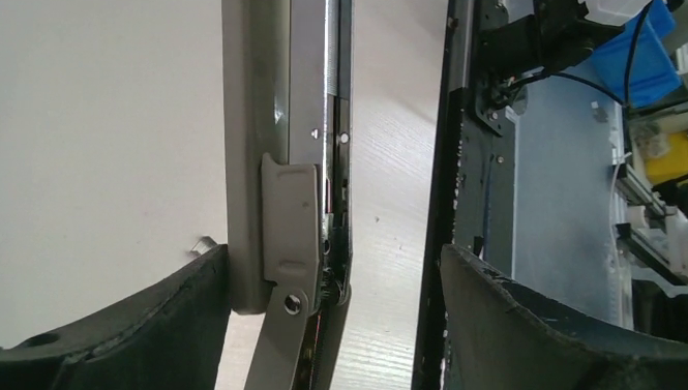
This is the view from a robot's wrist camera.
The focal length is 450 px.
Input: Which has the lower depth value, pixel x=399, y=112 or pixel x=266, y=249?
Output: pixel x=266, y=249
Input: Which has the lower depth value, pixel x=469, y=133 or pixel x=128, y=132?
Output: pixel x=128, y=132
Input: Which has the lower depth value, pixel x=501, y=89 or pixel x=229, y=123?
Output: pixel x=229, y=123
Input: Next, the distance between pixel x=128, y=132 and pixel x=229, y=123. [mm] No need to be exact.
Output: 153 millimetres
